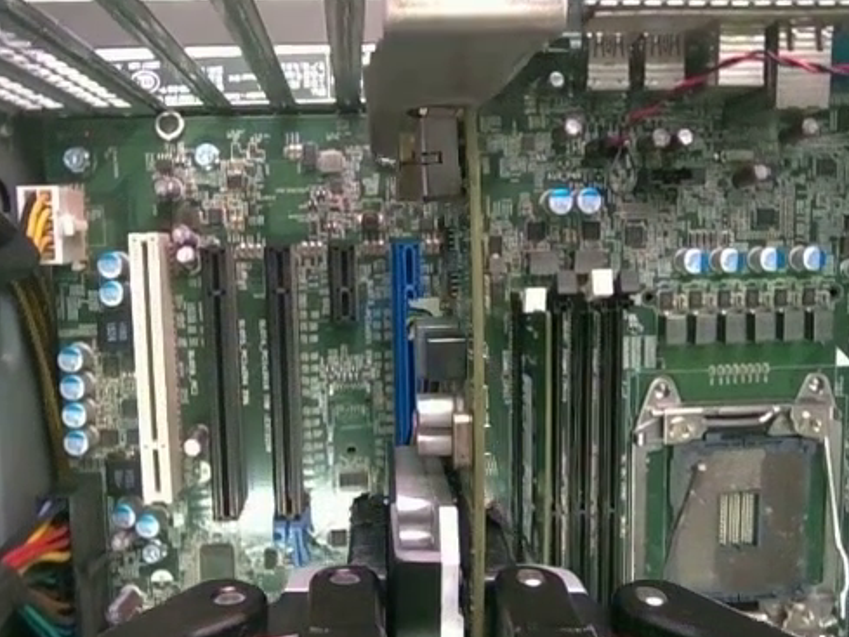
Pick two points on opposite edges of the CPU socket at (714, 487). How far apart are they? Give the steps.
True span: about 7.2 cm
Edges: (630, 486), (828, 489)
Apparent span = sqrt((828 - 630)^2 + (489 - 486)^2) = 198 px
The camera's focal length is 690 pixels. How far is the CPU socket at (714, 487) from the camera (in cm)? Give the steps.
Depth = focal length * true span / apparent span = 690 * 7.2 / 198 = 25.1 cm
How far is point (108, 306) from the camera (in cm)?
22.1
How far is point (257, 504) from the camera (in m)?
0.23
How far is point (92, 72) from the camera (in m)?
0.17
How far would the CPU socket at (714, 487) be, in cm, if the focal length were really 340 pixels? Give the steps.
Depth = focal length * true span / apparent span = 340 * 7.2 / 198 = 12.4 cm
